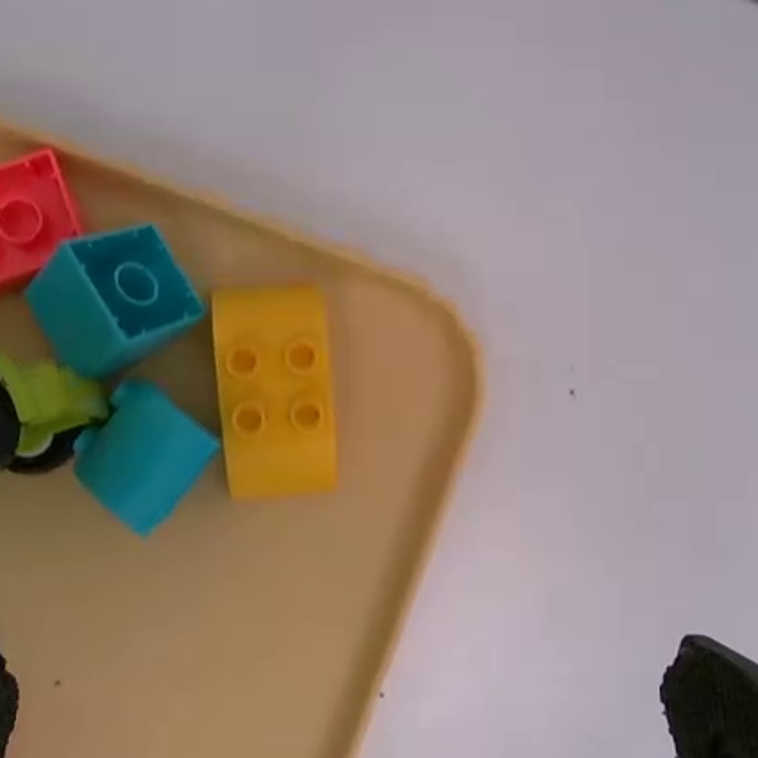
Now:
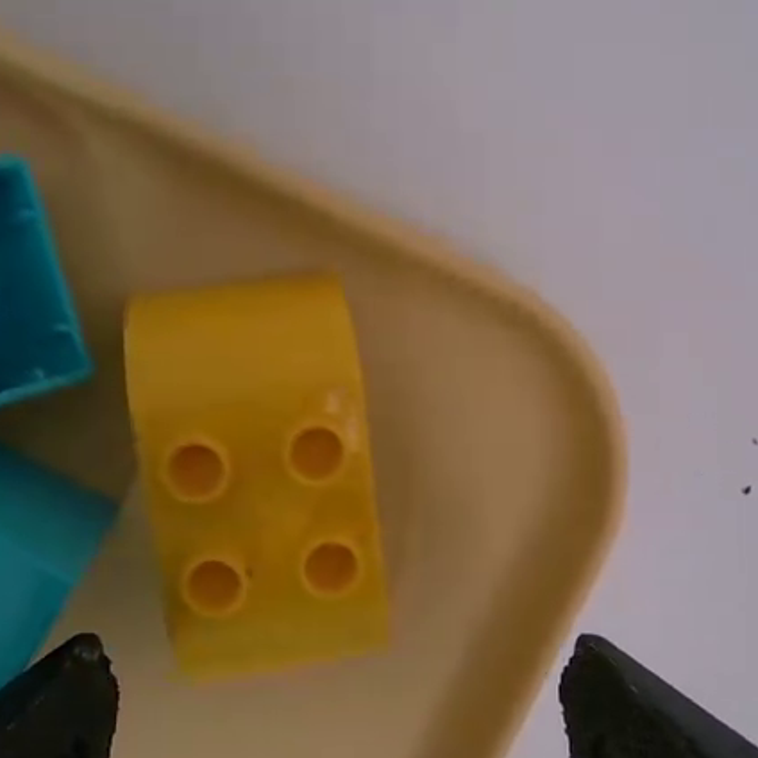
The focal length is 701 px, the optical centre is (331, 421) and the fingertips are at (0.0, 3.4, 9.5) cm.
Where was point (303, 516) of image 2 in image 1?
[294, 389]
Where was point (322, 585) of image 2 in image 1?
[302, 424]
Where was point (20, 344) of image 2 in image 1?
[172, 304]
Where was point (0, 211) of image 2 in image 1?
[151, 247]
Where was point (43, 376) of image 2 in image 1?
[187, 315]
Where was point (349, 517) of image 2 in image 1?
[317, 391]
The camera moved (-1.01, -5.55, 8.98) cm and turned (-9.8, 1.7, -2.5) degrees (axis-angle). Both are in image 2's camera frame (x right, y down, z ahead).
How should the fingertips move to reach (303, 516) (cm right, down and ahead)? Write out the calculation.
In image 1: (294, 389)
Lens distortion: small
Corrected for the turn = (294, 389) rotated by (9.8, -1.7, 2.5) degrees = (276, 264)
Parallax in y = 264 - 516 = -252 px
Pixels from centre = 264 - 421 = -157 px
Depth = (focal length * move down - pixels from centre * move ahead) / parallax = (701 * (-5.55) - (-157) * 8.98) / (-252) = (-3890.55 - (-1409.86)) / (-252) = -2480.69 / (-252) = 9.8 cm
Right of the camera = (x - centre x) * depth / focal length = (303 - 331) * 9.8 / 701 = -0.4 cm
Down from the camera = (y - centre y) * depth / focal length = (516 - 421) * 9.8 / 701 = 1.3 cm
Offset = (right, down, depth) - fingertips = (-0.4, 1.3, 9.8) - (0.0, 3.4, 9.5) = (-0.4, -2.1, 0.3) cm
Between the fingers? maybe
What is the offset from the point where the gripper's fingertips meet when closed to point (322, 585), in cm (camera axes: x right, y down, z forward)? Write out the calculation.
In image 1: (302, 424)
Lens distortion: small
Corrected for the turn = (302, 424) rotated by (9.8, -1.7, 2.5) degrees = (283, 301)
Parallax in y = 301 - 585 = -284 px
Pixels from centre = 301 - 421 = -120 px
Depth = (focal length * move down - pixels from centre * move ahead) / parallax = (701 * (-5.55) - (-120) * 8.98) / (-284) = (-3890.55 - (-1077.6)) / (-284) = -2812.95 / (-284) = 9.9 cm
Right of the camera = (x - centre x) * depth / focal length = (322 - 331) * 9.9 / 701 = -0.1 cm
Down from the camera = (y - centre y) * depth / focal length = (585 - 421) * 9.9 / 701 = 2.3 cm
Offset = (right, down, depth) - fingertips = (-0.1, 2.3, 9.9) - (0.0, 3.4, 9.5) = (-0.1, -1.1, 0.4) cm
Between the fingers? maybe
